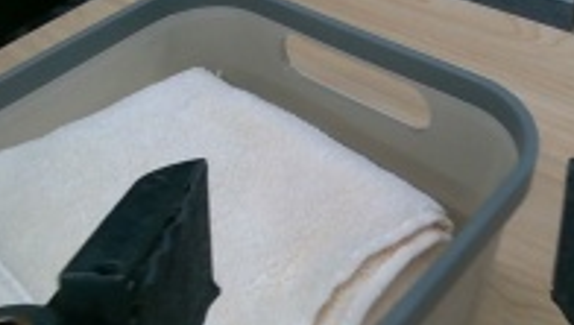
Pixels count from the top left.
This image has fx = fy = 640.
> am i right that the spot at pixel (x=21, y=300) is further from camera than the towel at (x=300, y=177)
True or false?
false
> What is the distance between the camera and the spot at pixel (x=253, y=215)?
about 23.6 cm
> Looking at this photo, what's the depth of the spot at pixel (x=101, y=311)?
about 6.9 cm
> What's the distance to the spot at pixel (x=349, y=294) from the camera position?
about 20.7 cm
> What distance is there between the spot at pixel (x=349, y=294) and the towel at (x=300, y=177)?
about 5.5 cm
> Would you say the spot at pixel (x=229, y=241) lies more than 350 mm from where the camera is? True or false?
false
